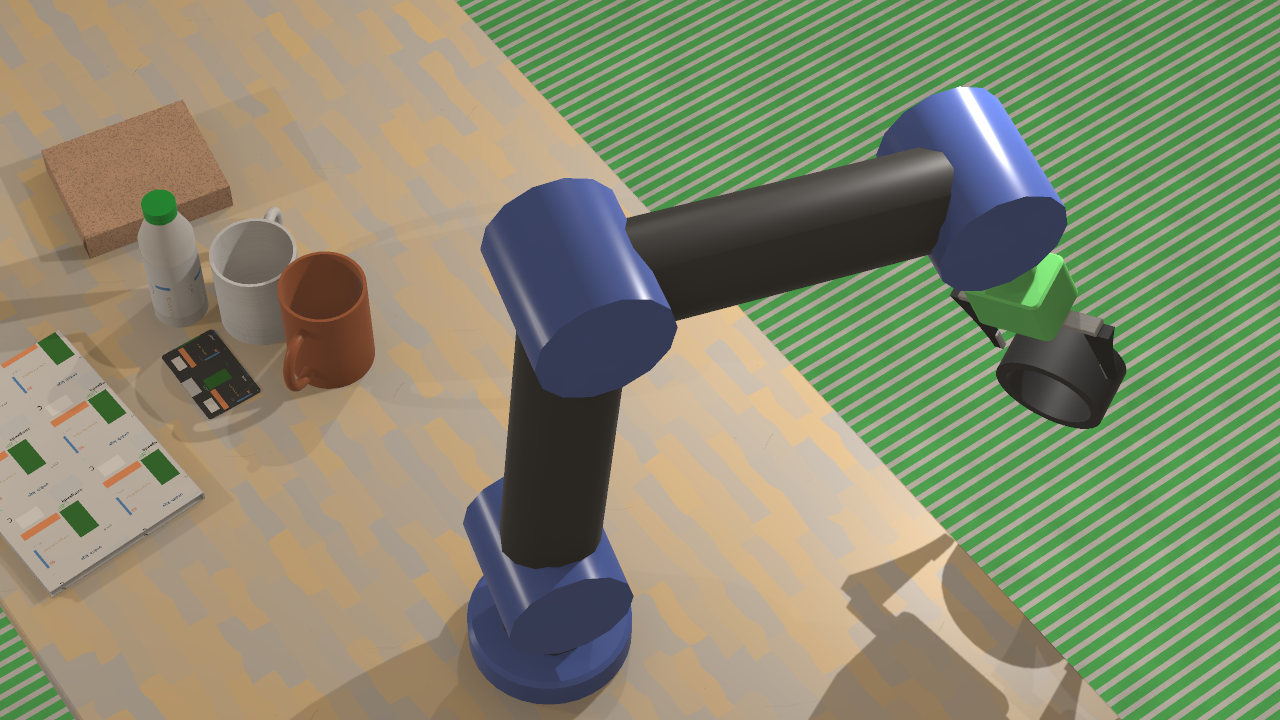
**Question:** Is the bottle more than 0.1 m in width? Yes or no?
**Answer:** no

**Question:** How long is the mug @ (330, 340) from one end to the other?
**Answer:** roughly 0.12 m

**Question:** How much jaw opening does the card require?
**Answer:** roughly 0.05 m

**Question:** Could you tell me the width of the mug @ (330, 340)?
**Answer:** roughly 0.08 m

